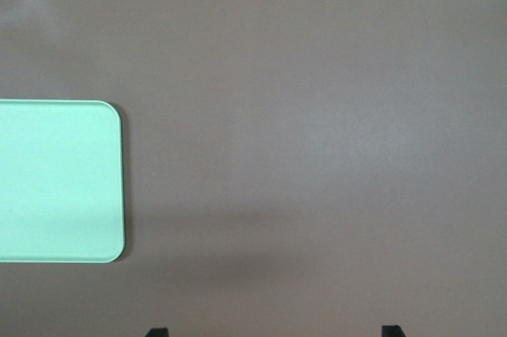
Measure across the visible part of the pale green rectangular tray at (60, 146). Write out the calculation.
Physical size ≈ 26.5 cm
Opposite edges: (62, 100), (62, 261)
Apparent size = 261 - 100 = 161 px
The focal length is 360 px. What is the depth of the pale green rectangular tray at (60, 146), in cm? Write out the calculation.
Distance from the camera = focal length * physical size / apparent size = 360 * 26.5 / 161 = 59.3 cm
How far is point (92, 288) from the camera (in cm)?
60.6
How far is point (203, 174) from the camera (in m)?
0.591
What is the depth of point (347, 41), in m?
0.575
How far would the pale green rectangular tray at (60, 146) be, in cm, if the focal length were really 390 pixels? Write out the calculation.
Distance from the camera = focal length * physical size / apparent size = 390 * 26.5 / 161 = 64.2 cm
